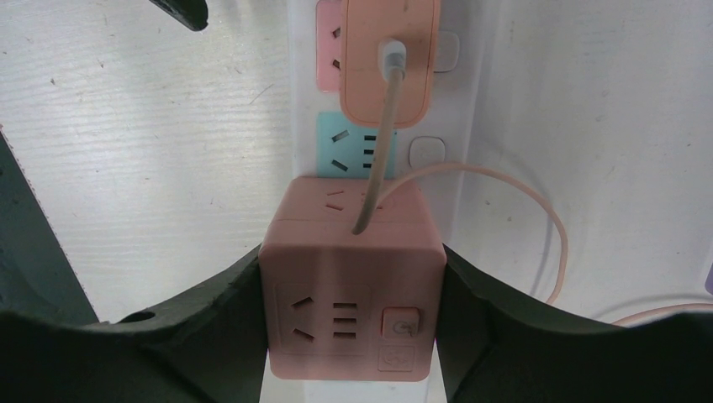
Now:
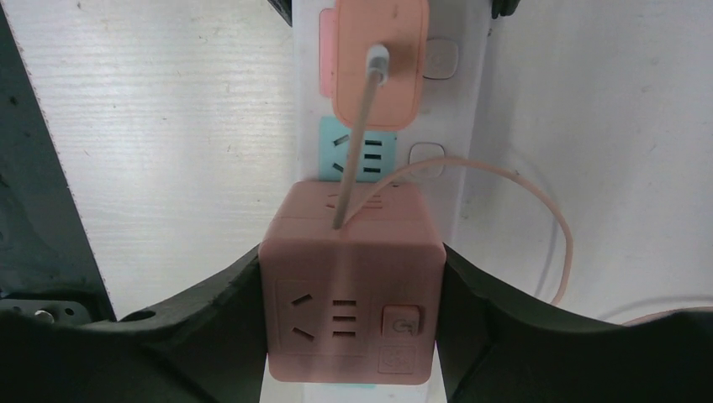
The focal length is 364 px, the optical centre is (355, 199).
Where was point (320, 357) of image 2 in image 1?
moved
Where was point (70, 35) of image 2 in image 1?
[46, 109]
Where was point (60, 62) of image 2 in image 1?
[39, 134]
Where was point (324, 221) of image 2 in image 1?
moved
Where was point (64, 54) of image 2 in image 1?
[43, 127]
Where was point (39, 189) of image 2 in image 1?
[33, 251]
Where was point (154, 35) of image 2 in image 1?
[128, 103]
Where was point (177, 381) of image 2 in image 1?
on the gripper
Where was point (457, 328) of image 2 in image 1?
on the gripper
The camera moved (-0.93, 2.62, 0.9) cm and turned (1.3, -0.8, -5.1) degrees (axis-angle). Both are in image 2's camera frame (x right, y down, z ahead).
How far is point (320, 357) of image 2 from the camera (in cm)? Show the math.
Same point in image 1: it moved, so can't triangulate
Depth ≈ 12.2 cm
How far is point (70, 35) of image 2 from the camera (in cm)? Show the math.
Same point in image 1: (46, 109)
Lens distortion: small
Corrected for the turn = (46, 109) rotated by (-1.3, 0.8, 5.1) degrees = (65, 92)
Parallax in y = 92 - 35 = 57 px
Pixels from centre = 92 - 199 = -107 px
Depth = (focal length × move down - pixels from centre × move ahead) / parallax = (364 × 2.62 - (-107) × 0.9) / 57 = (953.68 - (-96.3)) / 57 = 1049.98 / 57 = 18.4 cm
